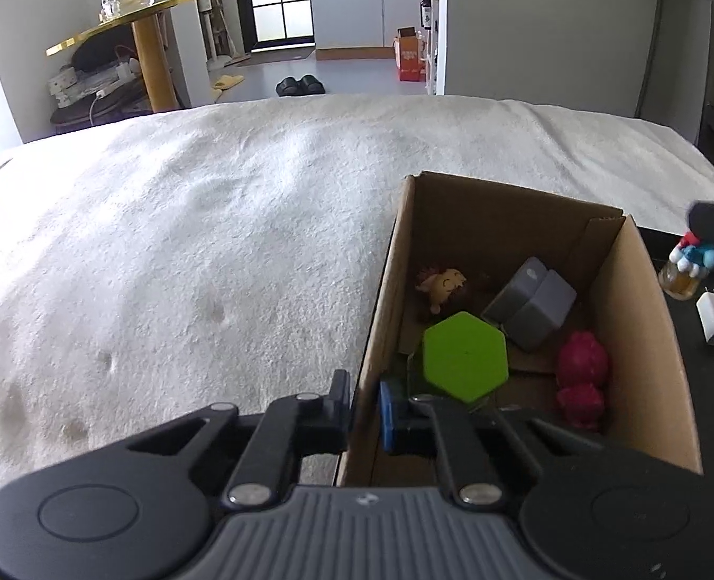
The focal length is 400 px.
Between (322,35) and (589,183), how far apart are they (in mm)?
2491

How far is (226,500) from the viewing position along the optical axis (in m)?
0.057

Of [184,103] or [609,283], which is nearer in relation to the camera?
[609,283]

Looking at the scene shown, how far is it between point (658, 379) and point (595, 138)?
493 millimetres

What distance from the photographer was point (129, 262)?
1.128 feet

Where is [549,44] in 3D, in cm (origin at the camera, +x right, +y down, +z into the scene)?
(73.9, -94.7, 116.2)

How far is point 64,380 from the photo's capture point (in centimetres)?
25.2

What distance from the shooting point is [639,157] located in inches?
17.73

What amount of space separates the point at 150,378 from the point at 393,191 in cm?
29.5

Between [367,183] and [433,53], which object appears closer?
[367,183]

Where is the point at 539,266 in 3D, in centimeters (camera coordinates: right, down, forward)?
(11.7, -1.5, 23.3)

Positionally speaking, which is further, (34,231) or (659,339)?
(34,231)

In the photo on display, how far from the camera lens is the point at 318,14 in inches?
84.11

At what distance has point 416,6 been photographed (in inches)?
79.13

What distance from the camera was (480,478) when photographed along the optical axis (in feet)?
0.206

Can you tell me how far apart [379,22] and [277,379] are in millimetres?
2624

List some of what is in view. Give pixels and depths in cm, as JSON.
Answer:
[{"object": "brown cardboard box", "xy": [646, 356], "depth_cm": 16.3}, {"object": "big bed", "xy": [186, 261], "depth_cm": 33.5}]

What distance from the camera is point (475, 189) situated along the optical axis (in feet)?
0.734
